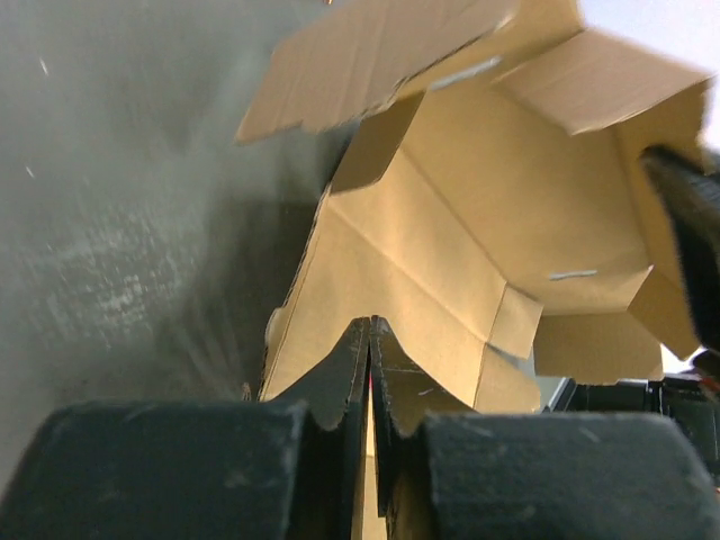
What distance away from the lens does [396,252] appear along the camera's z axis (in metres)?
0.219

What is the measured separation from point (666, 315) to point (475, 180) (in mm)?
158

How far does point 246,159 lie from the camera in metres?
0.155

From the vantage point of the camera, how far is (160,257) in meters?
0.130

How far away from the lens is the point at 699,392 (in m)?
0.369

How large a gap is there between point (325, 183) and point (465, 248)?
0.386 feet

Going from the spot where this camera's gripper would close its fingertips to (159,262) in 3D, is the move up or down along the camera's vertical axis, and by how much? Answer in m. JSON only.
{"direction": "up", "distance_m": 0.022}

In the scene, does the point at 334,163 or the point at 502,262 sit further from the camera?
the point at 502,262

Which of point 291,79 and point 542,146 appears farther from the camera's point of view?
point 542,146

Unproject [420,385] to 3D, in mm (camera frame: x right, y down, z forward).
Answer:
(11, 23, 88)

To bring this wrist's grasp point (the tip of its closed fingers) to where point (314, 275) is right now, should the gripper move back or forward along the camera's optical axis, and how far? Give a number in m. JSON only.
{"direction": "forward", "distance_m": 0.028}

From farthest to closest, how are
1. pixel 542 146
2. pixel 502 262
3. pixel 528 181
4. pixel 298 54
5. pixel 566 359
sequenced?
pixel 566 359, pixel 502 262, pixel 528 181, pixel 542 146, pixel 298 54

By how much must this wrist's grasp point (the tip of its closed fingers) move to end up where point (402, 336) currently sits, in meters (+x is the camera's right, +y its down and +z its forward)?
(0.017, 0.014, 0.073)

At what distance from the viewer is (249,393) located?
15.3cm

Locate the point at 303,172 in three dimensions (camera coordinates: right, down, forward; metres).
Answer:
(-0.025, -0.039, 0.176)

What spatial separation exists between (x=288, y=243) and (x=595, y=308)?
0.836ft

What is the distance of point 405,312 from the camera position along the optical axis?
22.5cm

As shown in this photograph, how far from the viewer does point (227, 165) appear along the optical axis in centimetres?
15.0

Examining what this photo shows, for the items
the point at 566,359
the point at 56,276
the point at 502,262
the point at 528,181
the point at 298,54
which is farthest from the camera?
the point at 566,359

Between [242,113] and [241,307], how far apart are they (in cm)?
6.9

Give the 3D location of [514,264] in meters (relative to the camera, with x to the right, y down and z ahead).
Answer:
(0.100, -0.004, 0.294)

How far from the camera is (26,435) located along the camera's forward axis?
10.4 centimetres

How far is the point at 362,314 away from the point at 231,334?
0.068 m

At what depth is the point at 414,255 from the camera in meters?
0.230

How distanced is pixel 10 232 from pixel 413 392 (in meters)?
0.100

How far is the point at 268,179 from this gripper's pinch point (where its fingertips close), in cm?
6.6

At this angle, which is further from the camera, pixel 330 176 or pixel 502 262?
pixel 502 262
